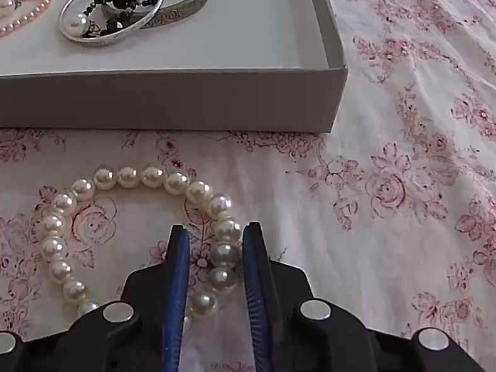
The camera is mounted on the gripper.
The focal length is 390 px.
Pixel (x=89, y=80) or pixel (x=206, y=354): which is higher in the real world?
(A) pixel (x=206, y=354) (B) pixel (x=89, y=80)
(B) pixel (x=89, y=80)
